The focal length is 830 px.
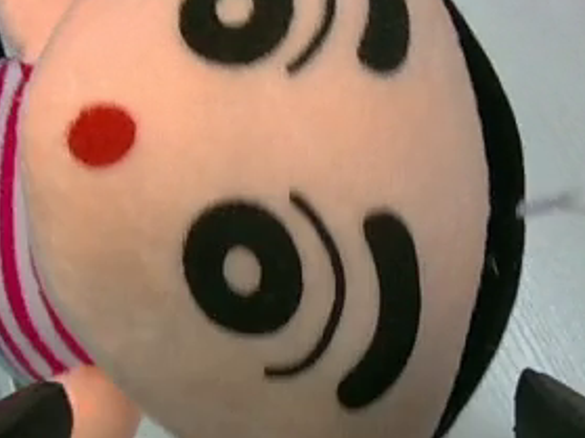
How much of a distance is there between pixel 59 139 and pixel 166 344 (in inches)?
1.60

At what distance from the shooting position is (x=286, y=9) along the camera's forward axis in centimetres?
14.5

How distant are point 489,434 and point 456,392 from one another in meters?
0.235

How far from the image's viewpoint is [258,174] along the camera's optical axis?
0.140 m

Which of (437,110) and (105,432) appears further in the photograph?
(105,432)

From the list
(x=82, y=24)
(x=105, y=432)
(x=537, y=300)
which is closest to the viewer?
(x=82, y=24)

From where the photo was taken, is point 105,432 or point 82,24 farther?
point 105,432

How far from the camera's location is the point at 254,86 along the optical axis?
142 millimetres

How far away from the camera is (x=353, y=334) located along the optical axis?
0.140m

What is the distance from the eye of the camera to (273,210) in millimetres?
139

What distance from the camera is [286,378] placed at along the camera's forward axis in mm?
143

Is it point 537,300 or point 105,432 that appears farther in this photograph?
point 537,300

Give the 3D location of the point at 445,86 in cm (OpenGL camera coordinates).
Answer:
(2.7, 2.3, -14.7)

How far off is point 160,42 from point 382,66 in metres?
0.039

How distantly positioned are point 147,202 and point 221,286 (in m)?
0.019

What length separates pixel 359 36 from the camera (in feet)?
0.471

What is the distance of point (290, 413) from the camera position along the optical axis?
14.5 centimetres

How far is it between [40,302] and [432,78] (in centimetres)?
10.0

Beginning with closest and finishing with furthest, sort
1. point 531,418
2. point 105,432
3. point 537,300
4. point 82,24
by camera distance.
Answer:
point 531,418
point 82,24
point 105,432
point 537,300

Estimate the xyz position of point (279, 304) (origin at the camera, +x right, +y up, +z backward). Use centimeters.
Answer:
(-0.2, -1.5, -14.0)

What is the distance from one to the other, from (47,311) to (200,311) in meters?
0.059

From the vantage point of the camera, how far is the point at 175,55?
0.146 meters

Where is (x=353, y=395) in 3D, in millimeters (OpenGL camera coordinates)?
(11, -31, -143)
